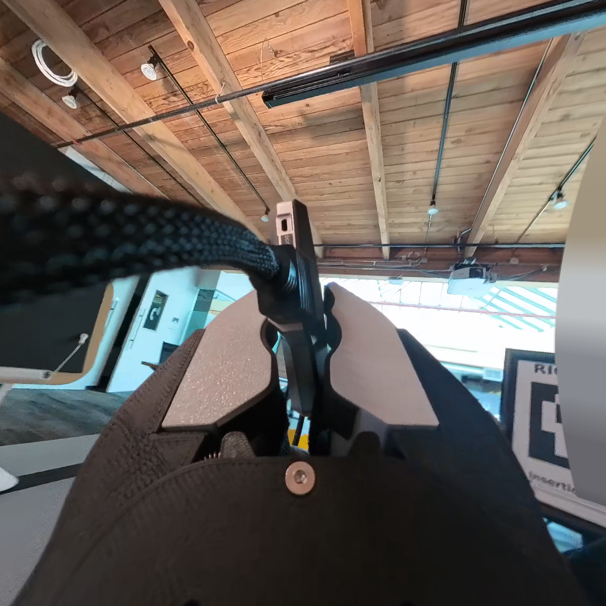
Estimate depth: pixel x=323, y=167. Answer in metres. 3.201 metres.
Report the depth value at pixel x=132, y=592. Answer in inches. 1.5 inches.
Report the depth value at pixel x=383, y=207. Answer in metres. 3.282 metres.
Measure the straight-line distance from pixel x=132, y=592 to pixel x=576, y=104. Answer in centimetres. 343.8 centimetres.
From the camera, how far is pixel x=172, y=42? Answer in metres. 2.218 metres.
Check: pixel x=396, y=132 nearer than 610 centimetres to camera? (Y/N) Y.
